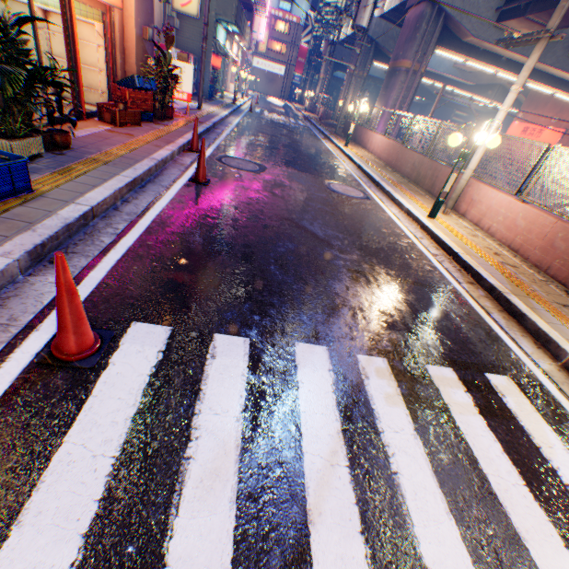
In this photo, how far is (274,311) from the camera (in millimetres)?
3295

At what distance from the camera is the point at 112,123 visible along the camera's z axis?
752 cm

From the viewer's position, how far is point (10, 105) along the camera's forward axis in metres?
4.25

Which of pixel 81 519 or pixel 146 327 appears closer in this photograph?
pixel 81 519

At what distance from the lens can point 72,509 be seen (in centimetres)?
153

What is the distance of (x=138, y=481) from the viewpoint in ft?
5.57

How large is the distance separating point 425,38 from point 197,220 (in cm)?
2162

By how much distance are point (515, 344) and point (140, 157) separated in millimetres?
7171

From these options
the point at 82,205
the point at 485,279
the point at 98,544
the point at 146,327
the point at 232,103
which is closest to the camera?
the point at 98,544

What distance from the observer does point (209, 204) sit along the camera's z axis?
212 inches

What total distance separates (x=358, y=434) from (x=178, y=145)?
25.3 ft

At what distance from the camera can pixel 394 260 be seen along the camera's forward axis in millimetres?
5391

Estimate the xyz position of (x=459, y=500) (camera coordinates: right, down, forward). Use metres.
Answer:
(1.24, 1.52, 2.05)

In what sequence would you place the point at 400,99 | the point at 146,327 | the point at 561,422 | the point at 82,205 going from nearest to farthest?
1. the point at 146,327
2. the point at 561,422
3. the point at 82,205
4. the point at 400,99

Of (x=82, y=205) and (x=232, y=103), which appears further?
(x=232, y=103)

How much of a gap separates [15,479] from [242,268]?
2.76m

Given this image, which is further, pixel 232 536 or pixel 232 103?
pixel 232 103

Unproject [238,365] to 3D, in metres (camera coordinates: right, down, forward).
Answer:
(-0.40, 0.70, 2.56)

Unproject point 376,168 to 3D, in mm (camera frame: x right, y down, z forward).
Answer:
(4049, -5135, 13011)

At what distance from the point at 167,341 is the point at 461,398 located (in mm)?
2869

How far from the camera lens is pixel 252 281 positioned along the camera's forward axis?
12.1 feet

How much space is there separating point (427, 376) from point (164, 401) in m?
2.52

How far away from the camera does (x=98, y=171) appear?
482 cm
